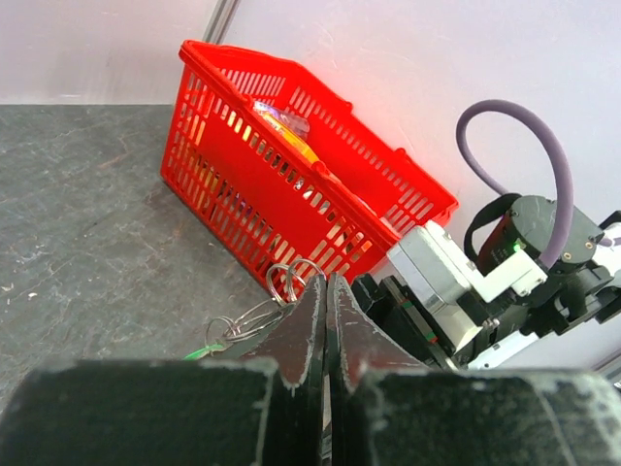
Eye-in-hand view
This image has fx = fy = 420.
Between the surface at (219, 91) and the surface at (258, 103), how far is it?
around 17.7 cm
I'd like the distance from the camera to the surface at (153, 318).
around 54.6 cm
Can you tell me whether the surface at (400, 272) or the surface at (280, 137) is closer to the camera?
the surface at (400, 272)
Which lies at a shorter distance from the camera: the surface at (258, 103) or the surface at (336, 292)?
the surface at (336, 292)
Order the surface at (346, 175) and the surface at (219, 91) by distance to the camera: which is closest?
the surface at (219, 91)
How far is the surface at (153, 318) from the surface at (336, 292)?
around 47.7 cm
Say how far the surface at (280, 137) is from the surface at (400, 272).
around 38.5 cm
